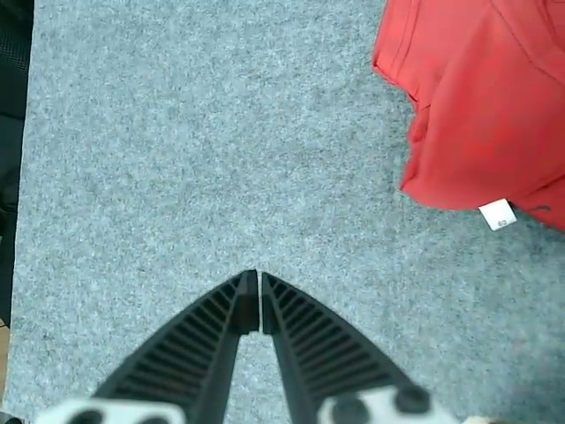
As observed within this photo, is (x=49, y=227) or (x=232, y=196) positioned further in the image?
(x=49, y=227)

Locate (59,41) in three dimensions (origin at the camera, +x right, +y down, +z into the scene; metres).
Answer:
(-0.226, -0.174, 0.406)

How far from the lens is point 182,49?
1.149ft

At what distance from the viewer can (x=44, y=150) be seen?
15.92 inches

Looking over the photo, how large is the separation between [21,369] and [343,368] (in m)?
0.432

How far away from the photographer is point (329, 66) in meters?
0.300

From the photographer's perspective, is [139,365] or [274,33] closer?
[139,365]

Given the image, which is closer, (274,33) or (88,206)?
(274,33)

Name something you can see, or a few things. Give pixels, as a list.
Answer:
- red shirt (477, 107)

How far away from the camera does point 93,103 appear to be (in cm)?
38.5

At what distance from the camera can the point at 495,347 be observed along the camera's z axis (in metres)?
0.250

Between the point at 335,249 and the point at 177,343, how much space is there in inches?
8.10

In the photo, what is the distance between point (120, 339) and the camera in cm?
35.7

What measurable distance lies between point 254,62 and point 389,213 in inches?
6.42

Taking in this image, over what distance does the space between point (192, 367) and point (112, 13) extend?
395 millimetres

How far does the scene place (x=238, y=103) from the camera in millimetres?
327

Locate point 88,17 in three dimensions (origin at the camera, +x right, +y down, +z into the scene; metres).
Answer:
(-0.189, -0.192, 0.393)

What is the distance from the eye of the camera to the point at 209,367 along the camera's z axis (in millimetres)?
90
